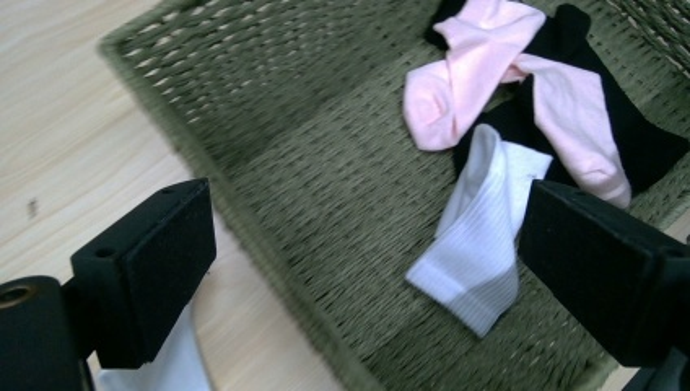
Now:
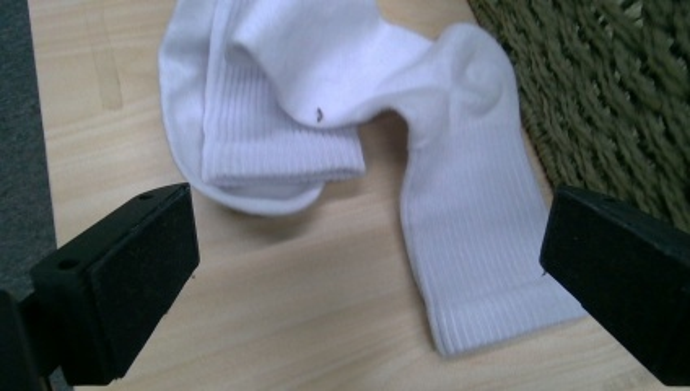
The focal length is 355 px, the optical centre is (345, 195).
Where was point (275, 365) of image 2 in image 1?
out of view
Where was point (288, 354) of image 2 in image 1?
out of view
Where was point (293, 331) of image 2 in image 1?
out of view
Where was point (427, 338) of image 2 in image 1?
out of view
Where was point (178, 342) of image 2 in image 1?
out of view
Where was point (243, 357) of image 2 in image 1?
out of view
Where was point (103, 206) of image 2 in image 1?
out of view
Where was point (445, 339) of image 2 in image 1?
out of view
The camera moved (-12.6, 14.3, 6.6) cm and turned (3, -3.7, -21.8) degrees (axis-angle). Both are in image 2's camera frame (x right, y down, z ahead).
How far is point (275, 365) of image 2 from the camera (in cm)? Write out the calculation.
Same point in image 1: out of view, so can't triangulate
Depth by eye: about 14.8 cm
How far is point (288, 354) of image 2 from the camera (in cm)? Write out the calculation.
Same point in image 1: out of view, so can't triangulate
Depth by eye: about 15.0 cm
